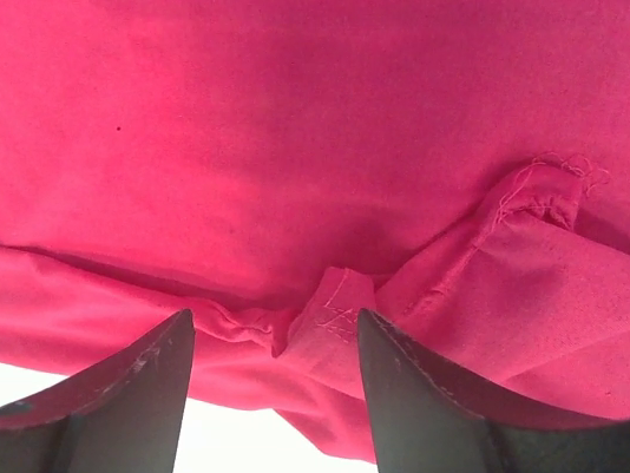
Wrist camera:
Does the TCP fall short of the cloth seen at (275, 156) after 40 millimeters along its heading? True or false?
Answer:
True
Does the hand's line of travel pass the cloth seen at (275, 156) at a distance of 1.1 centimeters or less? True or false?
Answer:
False
